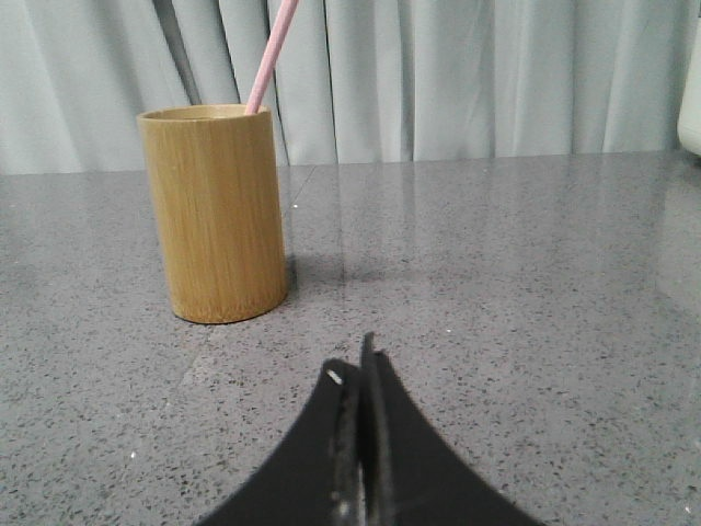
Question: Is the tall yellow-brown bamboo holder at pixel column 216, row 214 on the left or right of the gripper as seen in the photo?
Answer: Left

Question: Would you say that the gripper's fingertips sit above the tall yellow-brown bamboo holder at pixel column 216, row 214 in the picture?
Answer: No

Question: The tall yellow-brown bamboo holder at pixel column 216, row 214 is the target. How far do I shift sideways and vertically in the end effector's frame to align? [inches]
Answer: 3.3 in left, 0.9 in down

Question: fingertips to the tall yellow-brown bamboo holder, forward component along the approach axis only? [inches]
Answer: 8.3 in

